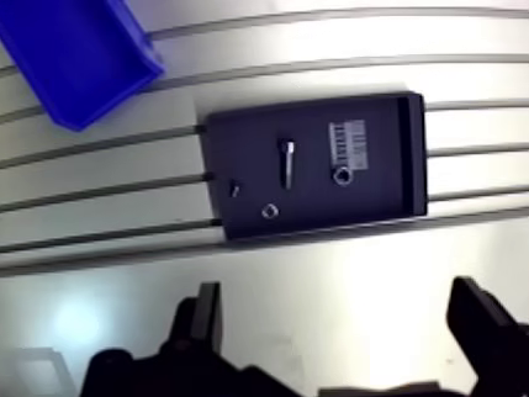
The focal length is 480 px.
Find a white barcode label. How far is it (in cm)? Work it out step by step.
Pixel: (349, 139)
Edges: (347, 123), (350, 168)
Size in the image = √((350 - 347)² + (168 - 123)²) = 45 px
Actual size ≈ 4.6 cm
Depth = focal length · actual size / size in the image = 480 · 4.6 / 45 = 49.1 cm
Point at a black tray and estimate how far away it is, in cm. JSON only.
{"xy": [414, 148], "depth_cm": 43.9}
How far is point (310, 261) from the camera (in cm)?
50.3
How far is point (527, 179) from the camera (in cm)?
47.9
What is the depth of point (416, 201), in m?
0.46
